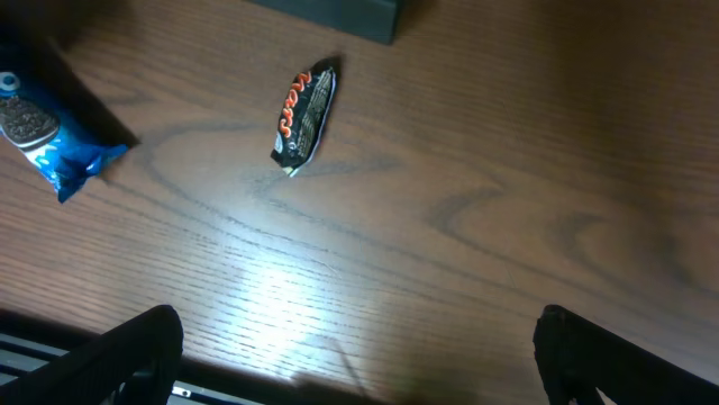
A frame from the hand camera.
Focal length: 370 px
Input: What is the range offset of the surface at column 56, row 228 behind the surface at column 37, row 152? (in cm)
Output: About 5.1 centimeters
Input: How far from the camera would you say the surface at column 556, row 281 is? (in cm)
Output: About 28.2 centimeters
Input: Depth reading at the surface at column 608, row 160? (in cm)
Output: About 26.9 centimeters
